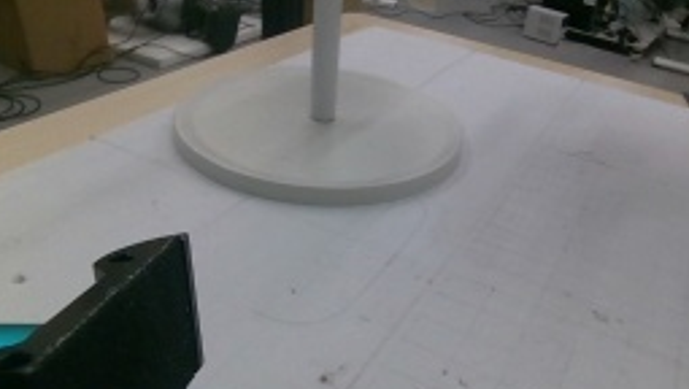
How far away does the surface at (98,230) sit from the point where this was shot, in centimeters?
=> 32.5
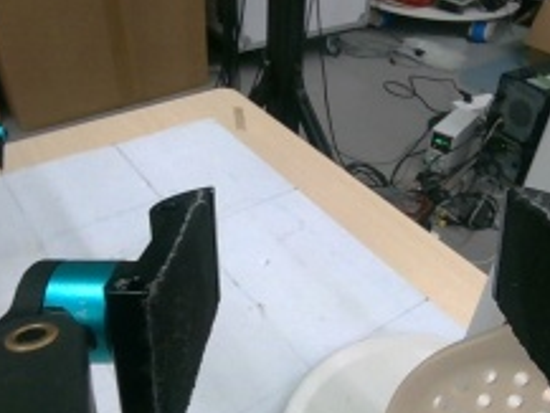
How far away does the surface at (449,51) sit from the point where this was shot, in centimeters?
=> 256.8
